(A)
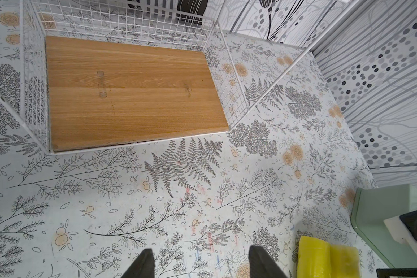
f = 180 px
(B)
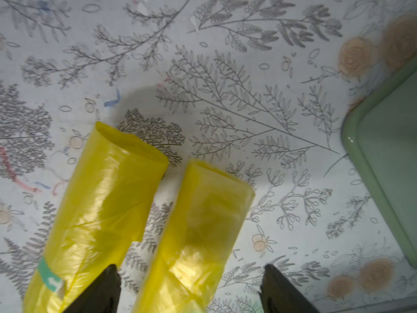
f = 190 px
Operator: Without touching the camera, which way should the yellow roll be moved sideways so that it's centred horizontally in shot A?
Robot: left
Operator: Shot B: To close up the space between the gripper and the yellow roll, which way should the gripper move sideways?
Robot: left
